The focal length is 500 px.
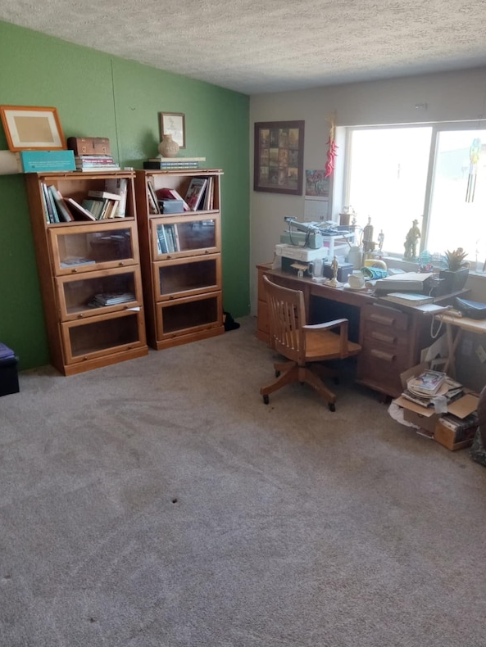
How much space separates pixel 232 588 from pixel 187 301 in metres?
2.84

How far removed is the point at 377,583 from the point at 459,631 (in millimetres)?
317

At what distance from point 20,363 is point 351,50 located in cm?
324

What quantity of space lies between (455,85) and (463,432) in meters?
2.23

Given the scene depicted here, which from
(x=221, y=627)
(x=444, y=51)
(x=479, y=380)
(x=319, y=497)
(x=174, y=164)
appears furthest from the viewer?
(x=174, y=164)

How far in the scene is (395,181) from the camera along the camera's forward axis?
3.92 m

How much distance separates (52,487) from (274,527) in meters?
1.15

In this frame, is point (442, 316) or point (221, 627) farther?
point (442, 316)

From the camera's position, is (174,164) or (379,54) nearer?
(379,54)

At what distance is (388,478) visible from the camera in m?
2.61

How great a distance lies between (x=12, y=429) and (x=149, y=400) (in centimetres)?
86

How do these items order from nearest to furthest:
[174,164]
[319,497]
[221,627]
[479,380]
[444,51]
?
[221,627], [319,497], [444,51], [479,380], [174,164]

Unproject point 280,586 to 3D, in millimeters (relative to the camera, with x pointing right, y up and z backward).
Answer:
(146, -1023, -1947)

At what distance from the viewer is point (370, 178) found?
13.5ft

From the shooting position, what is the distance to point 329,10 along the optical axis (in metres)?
2.53

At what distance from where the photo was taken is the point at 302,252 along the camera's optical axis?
12.6 ft

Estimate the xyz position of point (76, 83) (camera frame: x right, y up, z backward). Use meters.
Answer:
(-1.24, 1.78, -3.76)

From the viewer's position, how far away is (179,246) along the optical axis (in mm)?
4371

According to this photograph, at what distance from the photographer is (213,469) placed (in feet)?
8.84

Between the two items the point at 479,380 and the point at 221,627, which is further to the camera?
the point at 479,380

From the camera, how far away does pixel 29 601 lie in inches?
74.1

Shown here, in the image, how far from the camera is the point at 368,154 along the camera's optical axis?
13.4ft

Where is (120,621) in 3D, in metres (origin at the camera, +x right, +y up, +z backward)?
(-0.44, -1.08, -1.81)
